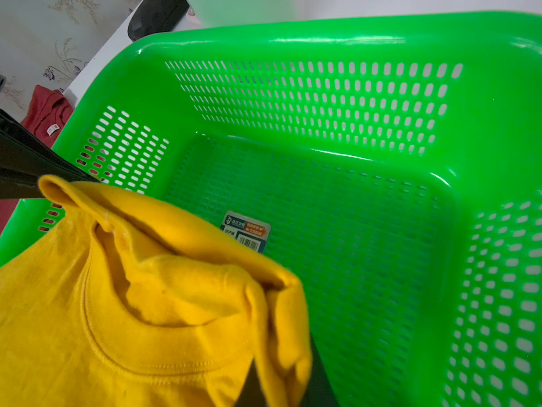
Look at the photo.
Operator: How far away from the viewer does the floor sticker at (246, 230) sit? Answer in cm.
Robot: 22.7 centimeters.
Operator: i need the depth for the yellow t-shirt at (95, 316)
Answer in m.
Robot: 0.129 meters.
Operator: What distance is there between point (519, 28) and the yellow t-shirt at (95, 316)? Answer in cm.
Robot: 25.7 centimeters.
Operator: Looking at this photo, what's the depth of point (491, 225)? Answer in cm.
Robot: 14.4 centimeters.
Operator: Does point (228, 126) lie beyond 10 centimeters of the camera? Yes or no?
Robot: Yes.
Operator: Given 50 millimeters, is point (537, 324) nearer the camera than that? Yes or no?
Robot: No.
